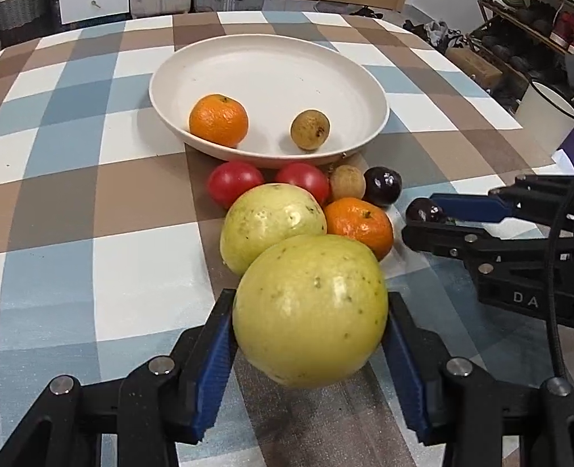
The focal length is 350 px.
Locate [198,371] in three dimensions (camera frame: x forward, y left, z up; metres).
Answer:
(0.079, 0.022, -0.034)

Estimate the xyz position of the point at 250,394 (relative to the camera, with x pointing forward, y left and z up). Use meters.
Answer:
(0.176, 0.021, -0.088)

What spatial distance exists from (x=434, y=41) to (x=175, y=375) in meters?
2.29

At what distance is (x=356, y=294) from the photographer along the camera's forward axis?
0.324 ft

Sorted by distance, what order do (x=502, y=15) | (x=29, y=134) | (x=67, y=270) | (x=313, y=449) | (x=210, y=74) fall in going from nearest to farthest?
(x=313, y=449) < (x=67, y=270) < (x=29, y=134) < (x=210, y=74) < (x=502, y=15)

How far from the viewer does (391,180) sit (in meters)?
0.26

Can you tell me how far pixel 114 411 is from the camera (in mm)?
67

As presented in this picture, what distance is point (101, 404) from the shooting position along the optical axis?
69 millimetres

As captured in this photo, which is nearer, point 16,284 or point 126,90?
point 16,284

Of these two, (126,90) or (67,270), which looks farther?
(126,90)

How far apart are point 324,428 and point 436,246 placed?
0.13m

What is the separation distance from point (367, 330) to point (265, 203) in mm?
105

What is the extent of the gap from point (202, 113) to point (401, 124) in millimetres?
217

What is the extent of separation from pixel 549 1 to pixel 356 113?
1.79 meters

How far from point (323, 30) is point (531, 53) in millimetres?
1582

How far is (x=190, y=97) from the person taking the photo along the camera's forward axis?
1.067 feet

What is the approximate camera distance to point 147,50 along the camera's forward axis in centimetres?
39.1

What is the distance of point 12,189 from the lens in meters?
0.23

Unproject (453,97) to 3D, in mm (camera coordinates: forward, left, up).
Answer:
(420, -230, 187)

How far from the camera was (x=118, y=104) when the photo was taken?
312mm

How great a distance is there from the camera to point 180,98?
0.32 m

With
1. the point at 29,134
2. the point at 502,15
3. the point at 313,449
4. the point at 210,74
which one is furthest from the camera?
the point at 502,15

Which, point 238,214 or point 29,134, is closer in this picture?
point 238,214
